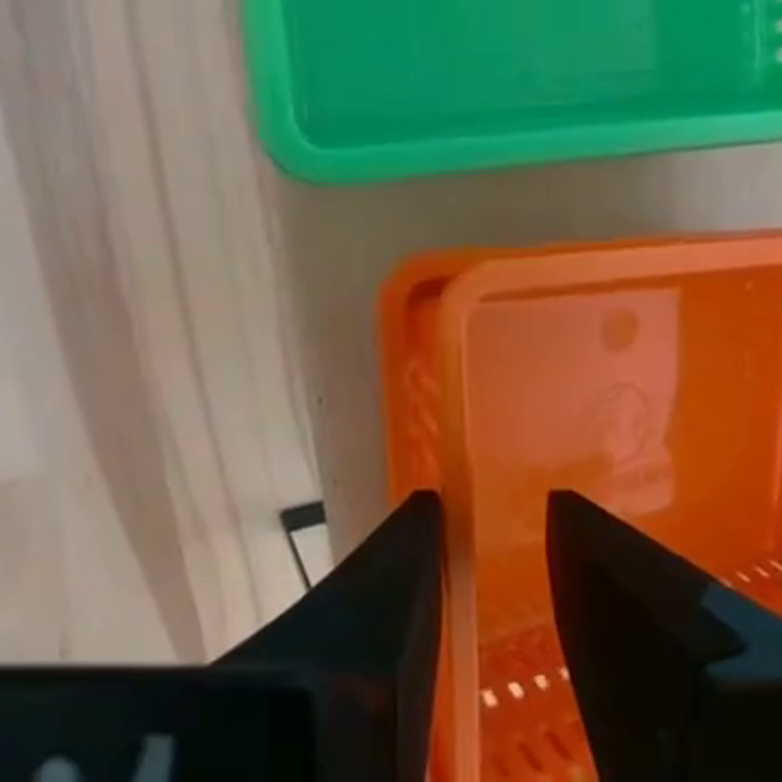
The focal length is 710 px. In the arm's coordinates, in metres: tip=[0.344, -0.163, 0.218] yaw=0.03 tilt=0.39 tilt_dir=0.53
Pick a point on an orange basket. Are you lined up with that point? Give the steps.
Orange basket: at (761, 383)
Spot straight below the gripper: (386, 422)
Offset right in the picture: about 0.115 m
Offset up in the picture: about 0.004 m
Picture right, in the arm's axes = (cos(yaw), sin(yaw)) = (cos(0.03), sin(0.03)) = (1.000, 0.030)
Picture up, in the arm's axes = (-sin(yaw), cos(yaw)) = (-0.030, 1.000)
Move = offset right * picture right + offset up * picture up = 0.115 * (1.000, 0.030) + 0.004 * (-0.030, 1.000) = (0.115, 0.007) m
New position = tip + move = (0.344, -0.163) + (0.115, 0.007) = (0.459, -0.156) m
Distance to move = sqrt(0.115^2 + 0.007^2) = 0.115 m
Lined up (within 0.02 m)? 0.115 >= 0.02, so no
